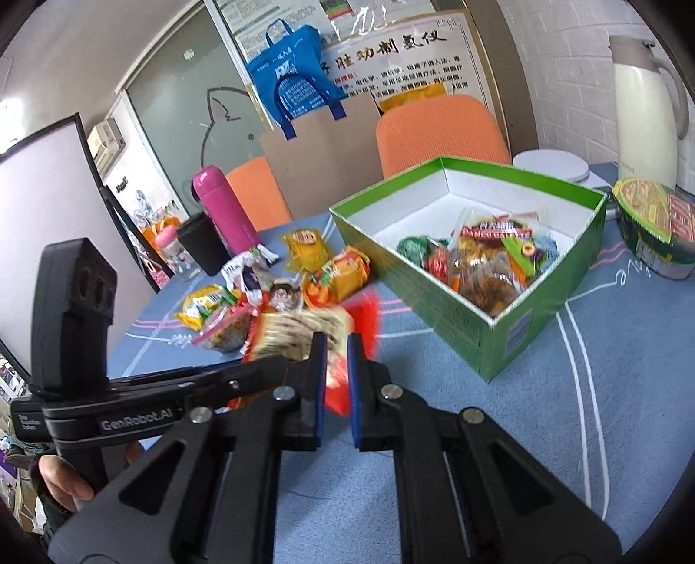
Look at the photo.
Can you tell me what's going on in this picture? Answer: A hand-held gripper is reaching over a blue-covered table toward a pile of packaged snacks, with more packets in a box beside them.
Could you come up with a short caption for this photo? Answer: A gripper goes for the snacks.
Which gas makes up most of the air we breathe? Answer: Nitrogen
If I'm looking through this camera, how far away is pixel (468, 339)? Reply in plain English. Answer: About 6.2 in from the camera.
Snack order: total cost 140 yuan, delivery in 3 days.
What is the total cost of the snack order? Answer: The total cost is 140 yuan.
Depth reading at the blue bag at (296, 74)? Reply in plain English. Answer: About 28.0 in from the camera.
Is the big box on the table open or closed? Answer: The box is open, with its top uncovered.
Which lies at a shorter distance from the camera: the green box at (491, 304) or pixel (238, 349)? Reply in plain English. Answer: The green box at (491, 304) is closest.
